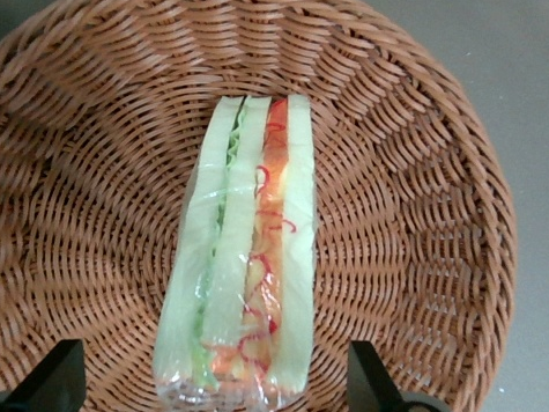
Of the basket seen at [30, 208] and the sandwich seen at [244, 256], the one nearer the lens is the sandwich.
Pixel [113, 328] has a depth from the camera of 24.8 centimeters.
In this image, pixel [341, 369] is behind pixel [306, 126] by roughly 5.4 centimeters.
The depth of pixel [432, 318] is 25.1 centimeters.
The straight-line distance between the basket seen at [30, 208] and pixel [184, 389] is 15.4 centimeters.
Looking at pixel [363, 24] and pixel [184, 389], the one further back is pixel [363, 24].
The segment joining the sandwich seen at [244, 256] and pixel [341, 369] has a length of 14.3 centimeters.
